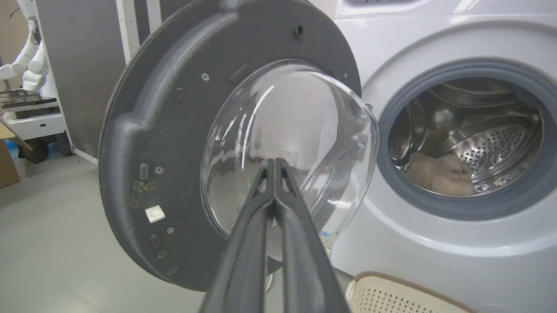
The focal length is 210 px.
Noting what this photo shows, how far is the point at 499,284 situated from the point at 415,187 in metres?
0.266

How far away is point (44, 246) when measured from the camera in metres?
0.763

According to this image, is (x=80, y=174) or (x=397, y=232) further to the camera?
(x=80, y=174)

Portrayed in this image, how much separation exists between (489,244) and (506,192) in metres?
0.121

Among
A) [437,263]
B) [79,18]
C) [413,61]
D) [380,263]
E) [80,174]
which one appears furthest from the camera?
[80,174]

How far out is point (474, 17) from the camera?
0.336 m

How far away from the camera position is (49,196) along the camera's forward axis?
42.28 inches

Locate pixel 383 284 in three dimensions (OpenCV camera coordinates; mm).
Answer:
(265, 332, 517)

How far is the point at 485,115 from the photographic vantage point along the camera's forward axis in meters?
0.638

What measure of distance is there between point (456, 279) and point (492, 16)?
1.833 feet

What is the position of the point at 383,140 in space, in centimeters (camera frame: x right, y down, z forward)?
(24.8, -2.7, 49.0)

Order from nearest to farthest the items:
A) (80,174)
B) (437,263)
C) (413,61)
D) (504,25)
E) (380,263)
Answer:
(504,25), (413,61), (437,263), (380,263), (80,174)

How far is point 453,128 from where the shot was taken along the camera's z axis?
2.330 feet

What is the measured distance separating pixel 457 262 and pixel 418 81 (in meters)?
0.425

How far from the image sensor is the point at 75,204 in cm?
102.2

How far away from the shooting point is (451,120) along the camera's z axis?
71.0 centimetres

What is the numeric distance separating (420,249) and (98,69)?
4.028 ft

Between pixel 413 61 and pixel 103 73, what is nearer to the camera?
pixel 413 61

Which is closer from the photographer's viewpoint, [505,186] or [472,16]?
[472,16]

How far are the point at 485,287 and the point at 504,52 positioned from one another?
50.2 centimetres

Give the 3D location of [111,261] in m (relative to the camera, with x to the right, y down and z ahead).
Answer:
(-0.576, 0.385, 0.718)

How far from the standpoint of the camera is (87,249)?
76.2 cm

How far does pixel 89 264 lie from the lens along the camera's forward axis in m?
0.704
